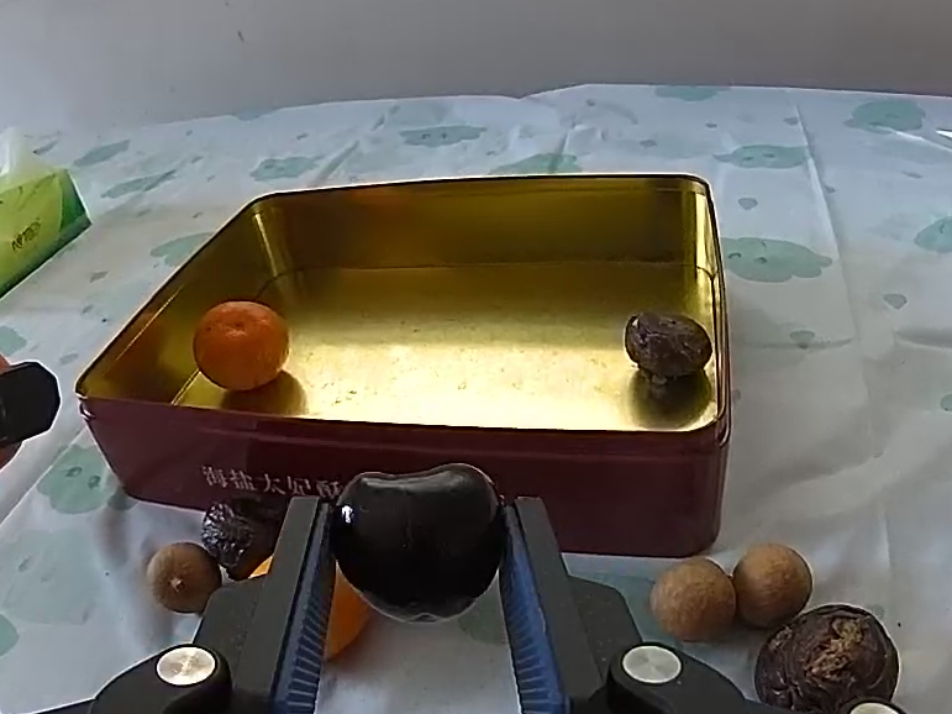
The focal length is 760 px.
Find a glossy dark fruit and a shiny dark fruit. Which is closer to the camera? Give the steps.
Glossy dark fruit: at (421, 544), depth ~ 10.9 cm
Shiny dark fruit: at (668, 348), depth ~ 27.2 cm
Depths: 10.9 < 27.2
Closer to the camera: glossy dark fruit
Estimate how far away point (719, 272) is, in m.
0.257
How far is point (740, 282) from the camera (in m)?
0.335
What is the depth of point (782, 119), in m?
0.487
